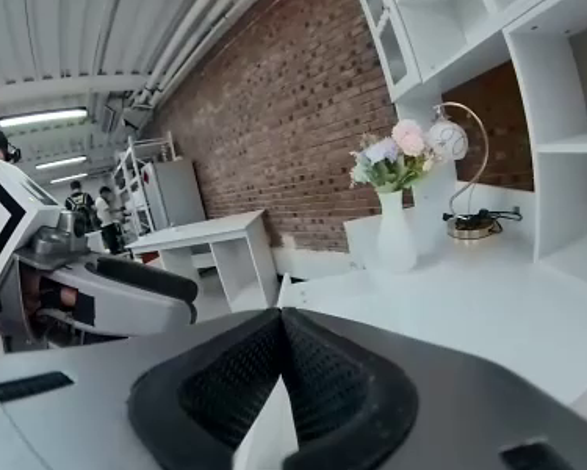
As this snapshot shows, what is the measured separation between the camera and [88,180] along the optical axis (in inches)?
162.79

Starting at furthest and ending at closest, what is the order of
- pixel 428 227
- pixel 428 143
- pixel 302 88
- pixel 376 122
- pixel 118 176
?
1. pixel 118 176
2. pixel 302 88
3. pixel 376 122
4. pixel 428 227
5. pixel 428 143

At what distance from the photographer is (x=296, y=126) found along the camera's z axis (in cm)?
165.4

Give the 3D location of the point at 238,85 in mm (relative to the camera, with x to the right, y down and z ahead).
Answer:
(-505, -1374, 1873)

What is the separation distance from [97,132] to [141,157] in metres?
2.049

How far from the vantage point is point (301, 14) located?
1.252m

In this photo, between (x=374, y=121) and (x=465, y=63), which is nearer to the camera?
(x=465, y=63)

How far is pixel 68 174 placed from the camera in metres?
3.819

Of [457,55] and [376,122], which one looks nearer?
[457,55]

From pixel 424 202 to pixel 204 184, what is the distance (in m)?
2.527

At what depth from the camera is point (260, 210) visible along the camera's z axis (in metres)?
2.238

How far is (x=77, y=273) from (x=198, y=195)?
3048mm

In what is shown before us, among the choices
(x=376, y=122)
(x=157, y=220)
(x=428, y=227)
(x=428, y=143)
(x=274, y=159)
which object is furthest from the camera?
(x=157, y=220)

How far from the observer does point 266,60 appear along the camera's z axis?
158.7 centimetres

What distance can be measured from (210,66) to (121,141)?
321.8 centimetres

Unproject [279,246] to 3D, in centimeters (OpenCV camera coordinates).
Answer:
(-13.2, 11.3, 224.5)

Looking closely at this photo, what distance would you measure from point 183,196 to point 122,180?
225.7 cm

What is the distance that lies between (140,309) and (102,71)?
3825 mm

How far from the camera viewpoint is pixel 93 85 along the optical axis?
211.8 centimetres

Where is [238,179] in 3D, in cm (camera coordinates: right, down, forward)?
(-56.0, -56.0, 231.8)

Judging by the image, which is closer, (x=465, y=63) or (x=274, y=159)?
(x=465, y=63)

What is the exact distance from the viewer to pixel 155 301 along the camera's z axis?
139 mm

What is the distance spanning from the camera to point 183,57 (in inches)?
76.75
